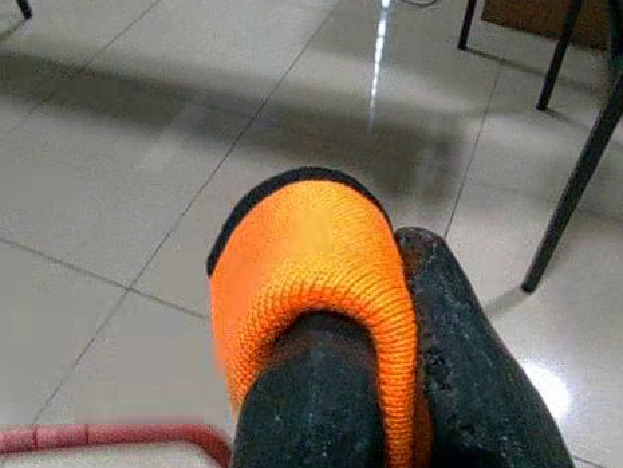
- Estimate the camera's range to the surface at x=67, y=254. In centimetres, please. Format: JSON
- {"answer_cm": 106.0}
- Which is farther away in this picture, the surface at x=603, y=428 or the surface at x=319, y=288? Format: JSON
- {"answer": "surface at x=603, y=428"}
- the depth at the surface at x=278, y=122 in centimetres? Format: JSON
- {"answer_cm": 121.7}
